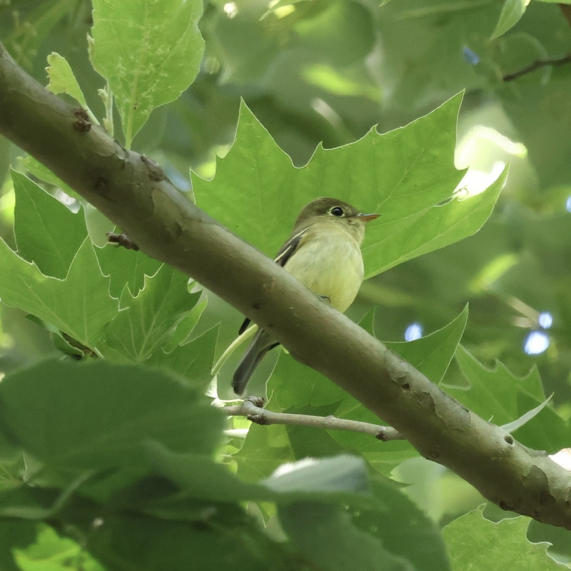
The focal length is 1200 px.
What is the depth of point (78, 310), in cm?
51.6
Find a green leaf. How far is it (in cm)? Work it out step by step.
Location: (354, 179)
Opposite edges: (194, 186), (498, 191)
Size in the image = sqrt((498 - 194)**2 + (191 - 186)**2) = 304 px
Real size ~ 14.8 cm
Depth = focal length * real size / size in the image = 1200 * 14.8 / 304 = 58.4 cm
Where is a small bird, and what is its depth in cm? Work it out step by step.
Location: (316, 265)
Opposite edges: (237, 394), (353, 207)
Size in the image = sqrt((353 - 237)**2 + (394 - 207)**2) = 220 px
Real size ~ 13.6 cm
Depth = focal length * real size / size in the image = 1200 * 13.6 / 220 = 74.2 cm
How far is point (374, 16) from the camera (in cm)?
91.5
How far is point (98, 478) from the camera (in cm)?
38.4
